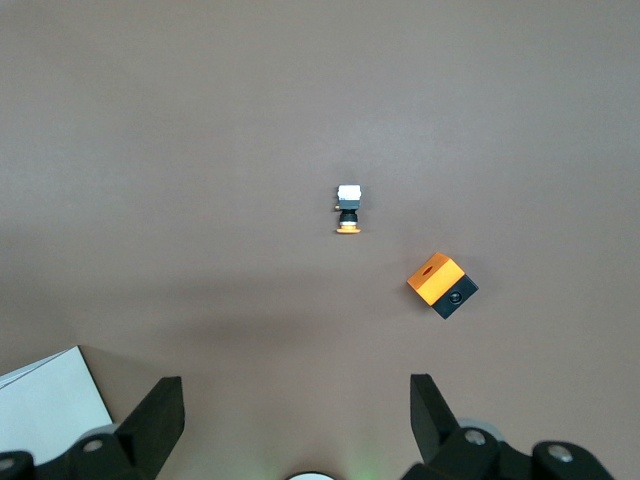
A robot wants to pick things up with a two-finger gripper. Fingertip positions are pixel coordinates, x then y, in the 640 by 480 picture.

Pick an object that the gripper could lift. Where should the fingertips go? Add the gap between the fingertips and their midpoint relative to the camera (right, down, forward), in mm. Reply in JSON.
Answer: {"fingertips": [[416, 298], [468, 271]], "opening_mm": 90, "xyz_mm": [187, 68, 602]}

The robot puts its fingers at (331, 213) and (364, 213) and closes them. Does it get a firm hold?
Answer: Yes

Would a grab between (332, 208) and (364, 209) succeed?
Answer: Yes

